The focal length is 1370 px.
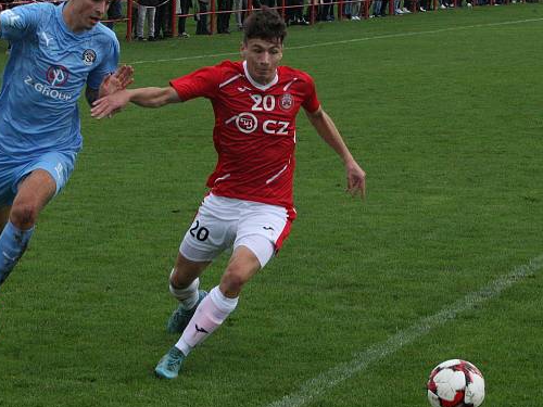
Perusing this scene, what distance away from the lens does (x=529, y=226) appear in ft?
34.5

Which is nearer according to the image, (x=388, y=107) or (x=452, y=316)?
(x=452, y=316)

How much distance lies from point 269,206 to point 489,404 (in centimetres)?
146

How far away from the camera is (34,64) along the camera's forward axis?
23.4ft

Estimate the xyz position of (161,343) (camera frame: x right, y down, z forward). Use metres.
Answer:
(-0.59, 0.75, 7.34)

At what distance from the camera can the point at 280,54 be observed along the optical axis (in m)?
6.67

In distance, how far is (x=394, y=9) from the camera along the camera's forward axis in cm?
3868

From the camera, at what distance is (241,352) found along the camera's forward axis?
7.14 metres

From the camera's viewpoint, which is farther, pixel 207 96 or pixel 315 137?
pixel 315 137

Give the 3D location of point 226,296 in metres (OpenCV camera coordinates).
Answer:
(-0.22, 0.45, 6.58)

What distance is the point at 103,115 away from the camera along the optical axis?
6279 millimetres

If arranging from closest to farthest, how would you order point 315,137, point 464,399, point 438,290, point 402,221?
point 464,399, point 438,290, point 402,221, point 315,137

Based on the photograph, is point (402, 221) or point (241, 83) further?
point (402, 221)

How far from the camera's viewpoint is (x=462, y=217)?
1091cm

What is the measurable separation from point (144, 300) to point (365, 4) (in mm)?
29448

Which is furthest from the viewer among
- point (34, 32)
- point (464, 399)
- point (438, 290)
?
point (438, 290)

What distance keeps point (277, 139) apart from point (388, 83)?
1441 centimetres

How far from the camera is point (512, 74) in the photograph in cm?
2223

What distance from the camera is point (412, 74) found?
22305mm

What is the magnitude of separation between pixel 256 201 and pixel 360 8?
30.9m

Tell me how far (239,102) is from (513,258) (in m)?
3.34

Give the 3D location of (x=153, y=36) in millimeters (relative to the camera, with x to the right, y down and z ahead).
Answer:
(-2507, -3558, 29089)

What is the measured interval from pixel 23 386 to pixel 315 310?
208 cm
